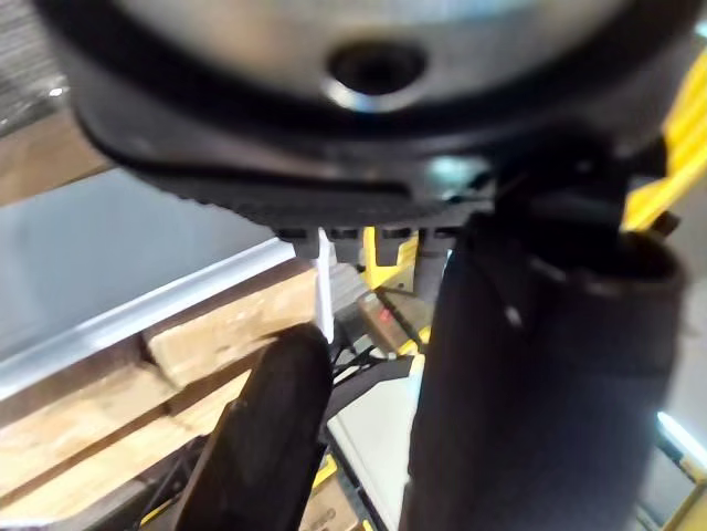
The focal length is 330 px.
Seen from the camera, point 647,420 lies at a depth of 4.1 cm.
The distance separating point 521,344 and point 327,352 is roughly 4.1 cm.
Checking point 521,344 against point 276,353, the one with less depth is point 521,344.
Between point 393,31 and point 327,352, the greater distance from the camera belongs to point 327,352.
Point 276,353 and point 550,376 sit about 4.9 cm from each other.
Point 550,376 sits 4.2 cm from the camera.
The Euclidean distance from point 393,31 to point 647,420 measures 5.7 cm.
